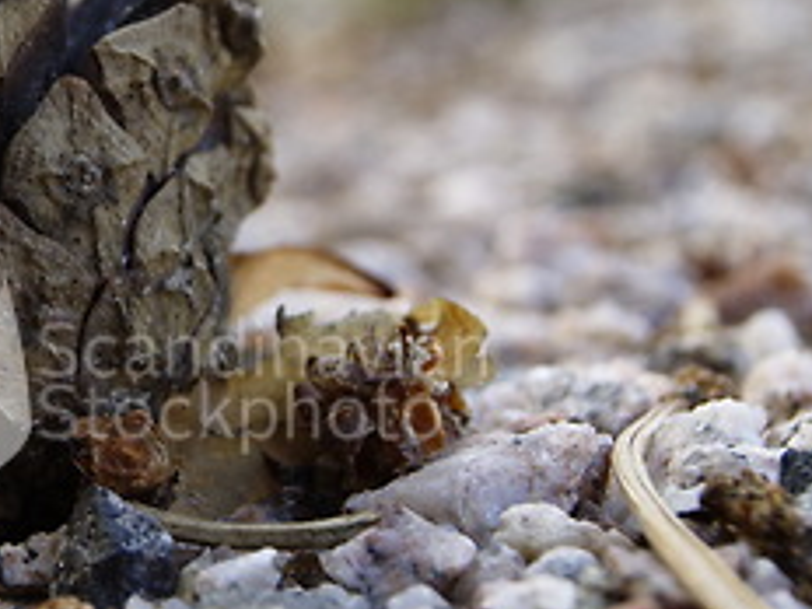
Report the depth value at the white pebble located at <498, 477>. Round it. The camera is 16 centimetres from the white pebble located at <498, 477>.
